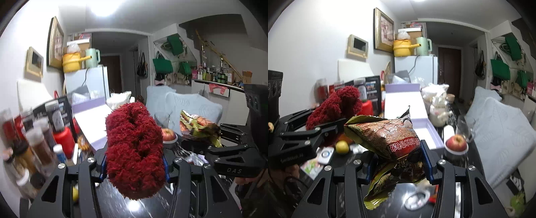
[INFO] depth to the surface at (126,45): 268.1 cm.
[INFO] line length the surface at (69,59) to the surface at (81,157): 99.6 cm.
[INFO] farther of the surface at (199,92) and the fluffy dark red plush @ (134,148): The surface at (199,92).
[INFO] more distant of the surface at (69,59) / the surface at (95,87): The surface at (95,87).
